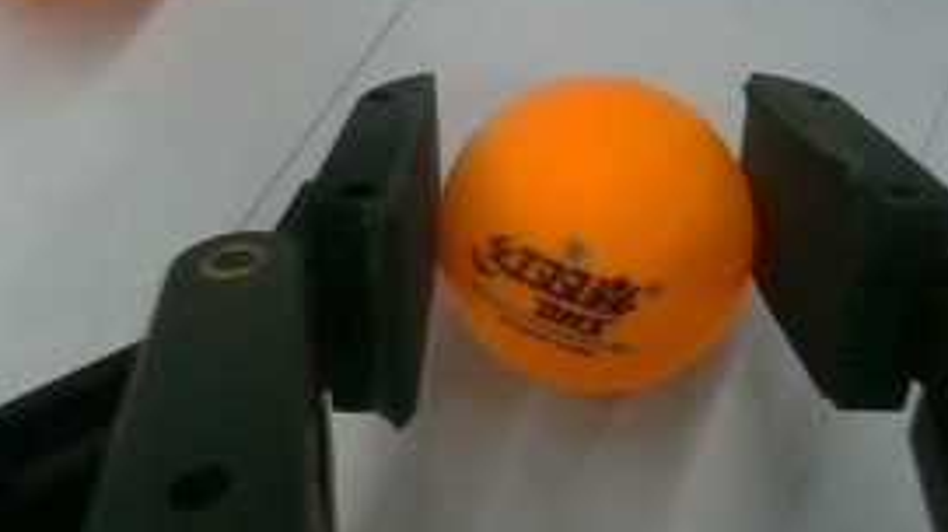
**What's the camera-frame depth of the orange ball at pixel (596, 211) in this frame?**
approximately 8.1 cm

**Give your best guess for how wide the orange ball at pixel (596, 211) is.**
approximately 3.6 cm

